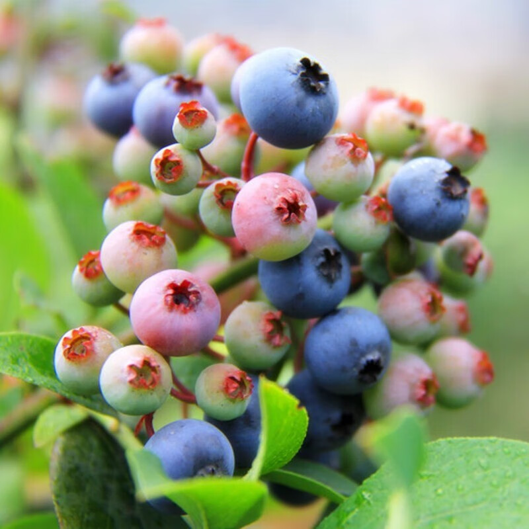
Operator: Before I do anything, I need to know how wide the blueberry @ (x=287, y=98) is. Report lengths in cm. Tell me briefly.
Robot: Close to 1.4 cm.
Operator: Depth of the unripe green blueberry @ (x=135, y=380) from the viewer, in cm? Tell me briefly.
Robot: Depth: 16.1 cm.
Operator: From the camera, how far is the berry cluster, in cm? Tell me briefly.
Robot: About 17.1 cm.
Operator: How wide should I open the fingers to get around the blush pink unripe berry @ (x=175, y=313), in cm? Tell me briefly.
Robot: 1.3 cm or so.
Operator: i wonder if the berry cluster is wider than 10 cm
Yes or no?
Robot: no
